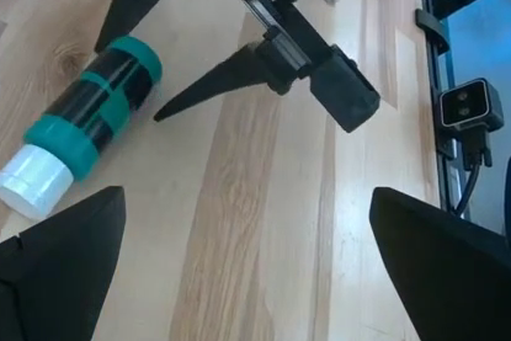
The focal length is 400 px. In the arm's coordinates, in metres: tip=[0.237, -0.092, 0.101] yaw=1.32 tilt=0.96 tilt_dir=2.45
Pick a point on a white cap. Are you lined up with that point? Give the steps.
White cap: at (30, 185)
Where the gripper would land if lowered straight down: (122, 261)
Error right in the image: about -0.051 m
Error up in the image: about 0.023 m
Image right, in the arm's axes = (cos(yaw), sin(yaw)) = (cos(1.32), sin(1.32)) = (0.248, 0.969)
Image up, in the arm's axes = (-sin(yaw), cos(yaw)) = (-0.969, 0.248)
Move = error right * image right + error up * image up = -0.051 * (0.248, 0.969) + 0.023 * (-0.969, 0.248) = (-0.035, -0.044) m
New position = tip + move = (0.237, -0.092) + (-0.035, -0.044) = (0.202, -0.136) m
Length of the move = sqrt((-0.035)^2 + (-0.044)^2) = 0.056 m
Lined up (within 0.02 m)? 0.056 >= 0.02, so no
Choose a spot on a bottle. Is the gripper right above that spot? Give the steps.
Bottle: at (85, 118)
Where the gripper would land if lowered straight down: (122, 261)
Error right in the image: about -0.035 m
Error up in the image: about 0.054 m
Image right, in the arm's axes = (cos(yaw), sin(yaw)) = (cos(1.32), sin(1.32)) = (0.248, 0.969)
Image up, in the arm's axes = (-sin(yaw), cos(yaw)) = (-0.969, 0.248)
Move = error right * image right + error up * image up = -0.035 * (0.248, 0.969) + 0.054 * (-0.969, 0.248) = (-0.061, -0.021) m
New position = tip + move = (0.237, -0.092) + (-0.061, -0.021) = (0.176, -0.113) m
Length of the move = sqrt((-0.061)^2 + (-0.021)^2) = 0.065 m
Lined up (within 0.02 m)? 0.065 >= 0.02, so no
